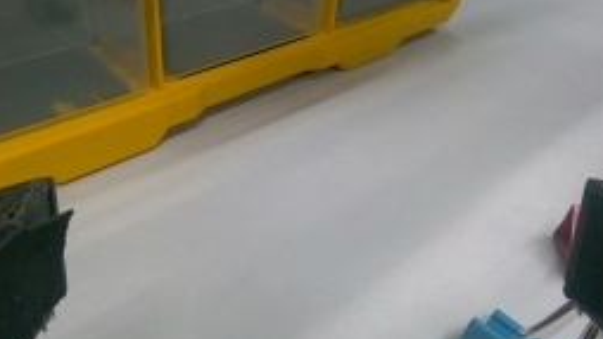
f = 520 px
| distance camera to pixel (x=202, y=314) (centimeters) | 18.1 |
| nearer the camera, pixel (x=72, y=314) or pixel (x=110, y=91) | pixel (x=72, y=314) |
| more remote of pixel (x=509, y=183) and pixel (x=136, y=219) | pixel (x=509, y=183) |
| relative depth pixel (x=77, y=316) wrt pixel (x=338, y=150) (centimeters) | -9.3 |
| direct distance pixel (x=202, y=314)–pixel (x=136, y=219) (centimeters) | 5.6 |
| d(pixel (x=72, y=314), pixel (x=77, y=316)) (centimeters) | 0.2 |
